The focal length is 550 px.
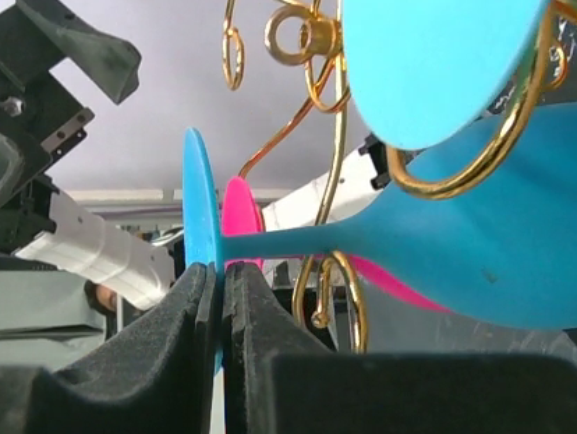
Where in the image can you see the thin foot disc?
[198, 197]

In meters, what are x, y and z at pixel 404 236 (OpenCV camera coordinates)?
(0.036, 0.006, 0.173)

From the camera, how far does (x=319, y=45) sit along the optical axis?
0.205 metres

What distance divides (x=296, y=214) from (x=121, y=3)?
37.0 centimetres

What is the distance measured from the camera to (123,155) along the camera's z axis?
832mm

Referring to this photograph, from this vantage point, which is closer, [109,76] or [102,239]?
[109,76]

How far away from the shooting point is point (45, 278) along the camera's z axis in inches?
137.59

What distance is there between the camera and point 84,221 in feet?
1.731

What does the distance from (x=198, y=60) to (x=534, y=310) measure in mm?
676

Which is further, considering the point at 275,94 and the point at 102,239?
the point at 275,94

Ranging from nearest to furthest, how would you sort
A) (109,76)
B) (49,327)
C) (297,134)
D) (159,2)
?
(109,76) < (159,2) < (297,134) < (49,327)

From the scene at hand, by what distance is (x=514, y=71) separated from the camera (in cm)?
9.3

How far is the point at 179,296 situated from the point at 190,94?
72.4 cm

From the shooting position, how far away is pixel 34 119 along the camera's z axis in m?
0.371

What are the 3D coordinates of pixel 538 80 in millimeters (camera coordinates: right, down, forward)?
(41, -22, 92)

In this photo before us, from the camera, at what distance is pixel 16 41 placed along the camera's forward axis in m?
0.363

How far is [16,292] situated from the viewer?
336.9 cm

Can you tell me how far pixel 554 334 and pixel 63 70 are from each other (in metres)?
0.669
